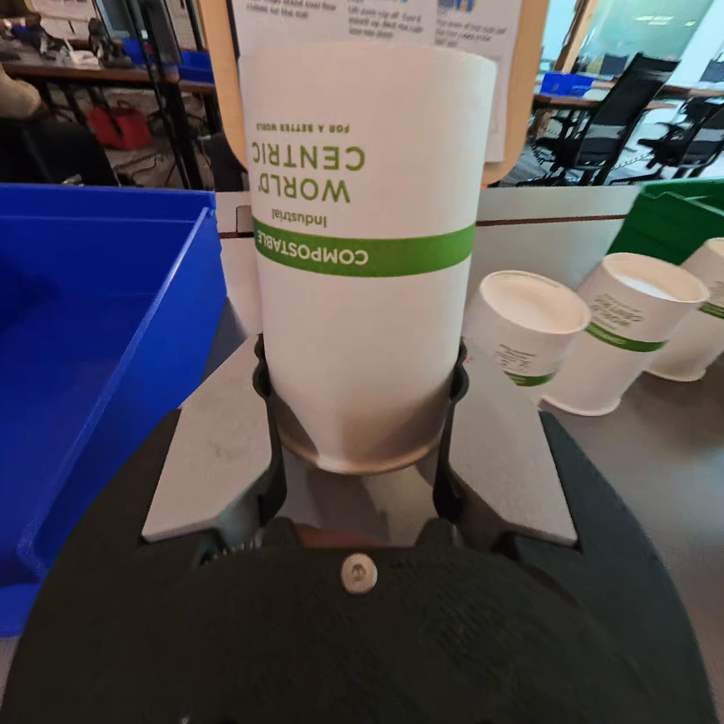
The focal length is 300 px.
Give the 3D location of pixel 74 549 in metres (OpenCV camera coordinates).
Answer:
(-0.053, 0.035, 0.056)

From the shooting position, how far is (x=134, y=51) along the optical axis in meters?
1.66

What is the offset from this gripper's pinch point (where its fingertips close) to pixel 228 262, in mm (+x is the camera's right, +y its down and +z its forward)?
(-168, -111, 230)

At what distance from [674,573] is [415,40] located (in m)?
0.47

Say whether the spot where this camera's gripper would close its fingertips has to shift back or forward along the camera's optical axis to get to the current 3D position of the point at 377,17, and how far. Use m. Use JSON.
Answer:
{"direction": "forward", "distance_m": 0.127}

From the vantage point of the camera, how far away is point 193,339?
0.23 m

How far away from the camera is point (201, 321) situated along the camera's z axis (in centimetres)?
24.4

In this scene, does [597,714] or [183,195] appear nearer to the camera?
[597,714]

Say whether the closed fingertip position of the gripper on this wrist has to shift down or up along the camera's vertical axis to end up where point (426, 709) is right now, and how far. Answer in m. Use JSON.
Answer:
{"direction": "down", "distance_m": 0.057}

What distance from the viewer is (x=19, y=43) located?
1730 mm

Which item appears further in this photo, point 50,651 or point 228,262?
point 228,262

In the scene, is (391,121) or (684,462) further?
(684,462)

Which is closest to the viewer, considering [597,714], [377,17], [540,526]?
[597,714]

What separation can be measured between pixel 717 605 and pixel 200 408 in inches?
11.62

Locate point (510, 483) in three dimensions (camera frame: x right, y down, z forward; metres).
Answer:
(0.033, 0.027, 0.068)

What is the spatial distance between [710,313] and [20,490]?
0.52 meters

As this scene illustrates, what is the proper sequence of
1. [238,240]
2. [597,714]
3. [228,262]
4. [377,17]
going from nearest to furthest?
[597,714] → [377,17] → [228,262] → [238,240]

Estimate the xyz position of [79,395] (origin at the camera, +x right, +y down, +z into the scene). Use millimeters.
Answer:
(-219, 26, 235)

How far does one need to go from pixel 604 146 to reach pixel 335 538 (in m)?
3.55

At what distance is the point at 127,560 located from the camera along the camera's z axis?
2.15 inches

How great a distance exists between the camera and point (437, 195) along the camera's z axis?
0.235 ft

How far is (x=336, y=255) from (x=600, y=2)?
694.0 cm

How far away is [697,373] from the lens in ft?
0.97

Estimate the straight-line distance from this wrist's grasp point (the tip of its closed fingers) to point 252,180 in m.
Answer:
0.09

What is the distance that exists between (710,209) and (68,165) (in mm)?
1986

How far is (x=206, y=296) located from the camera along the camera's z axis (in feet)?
0.84

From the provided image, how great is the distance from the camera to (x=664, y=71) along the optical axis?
205.4 centimetres
